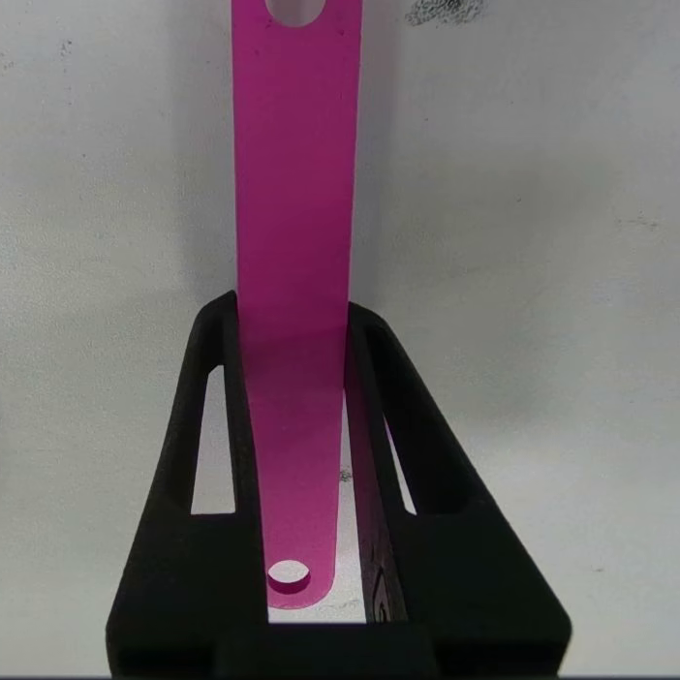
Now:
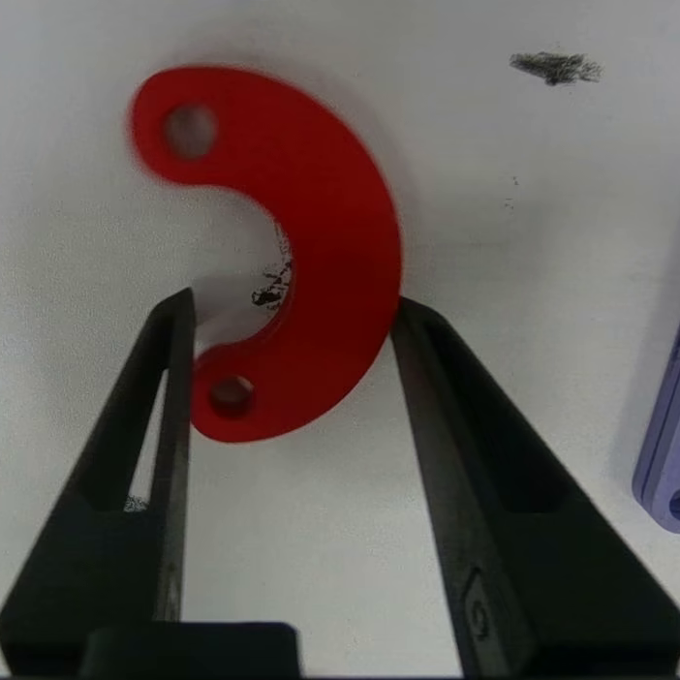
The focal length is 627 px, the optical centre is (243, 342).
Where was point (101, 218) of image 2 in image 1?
out of view
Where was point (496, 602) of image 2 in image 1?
on the gripper
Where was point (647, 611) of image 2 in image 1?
on the gripper
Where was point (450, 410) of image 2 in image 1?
on the gripper
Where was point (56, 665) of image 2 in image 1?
on the gripper
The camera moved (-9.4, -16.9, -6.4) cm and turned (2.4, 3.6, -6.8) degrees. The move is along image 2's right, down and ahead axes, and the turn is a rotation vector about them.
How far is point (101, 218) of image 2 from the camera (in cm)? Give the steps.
In image 1: out of view, so can't triangulate
Depth by eye ≈ 12.1 cm
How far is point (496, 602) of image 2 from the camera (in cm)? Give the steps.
In image 1: it moves with the camera, so can't triangulate
Depth by eye ≈ 7.3 cm
